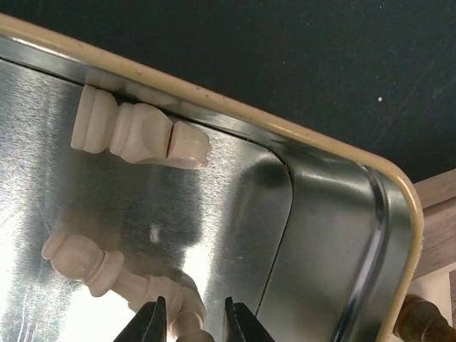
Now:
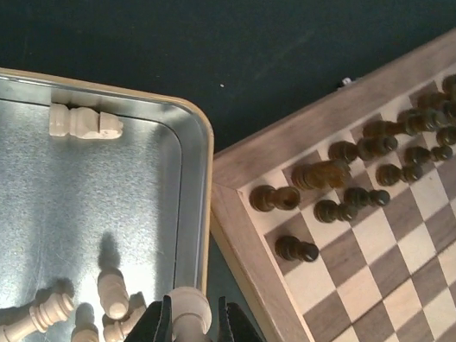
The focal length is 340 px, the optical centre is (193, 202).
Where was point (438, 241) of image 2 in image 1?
out of view
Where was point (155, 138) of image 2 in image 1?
[254, 175]
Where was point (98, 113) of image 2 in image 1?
[173, 122]
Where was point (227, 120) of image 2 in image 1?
hidden
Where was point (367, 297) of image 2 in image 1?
out of view
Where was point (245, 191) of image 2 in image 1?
hidden
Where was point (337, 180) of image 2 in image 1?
out of view
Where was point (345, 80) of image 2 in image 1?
out of view
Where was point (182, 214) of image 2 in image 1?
[268, 309]
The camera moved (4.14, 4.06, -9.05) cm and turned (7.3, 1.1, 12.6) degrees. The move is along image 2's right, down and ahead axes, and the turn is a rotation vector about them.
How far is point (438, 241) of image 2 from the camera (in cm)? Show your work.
Same point in image 1: out of view, so can't triangulate
Estimated depth ≈ 25.6 cm
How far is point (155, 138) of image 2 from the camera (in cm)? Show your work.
Same point in image 1: (254, 175)
Lens distortion: small
Corrected for the turn = (254, 175) rotated by (-7.3, -1.1, -12.6) degrees = (245, 206)
Disparity in x = 245 − 155 = 90 px
Pixels from centre = 245 − 193 = 52 px
Depth = (focal length × move right − pixels from centre × move ahead) ÷ disparity = (340 × 4.14 − 52 × (-9.05)) ÷ 90 = (1407.6 − (-470.6)) ÷ 90 = 1878.2 ÷ 90 = 20.9 cm
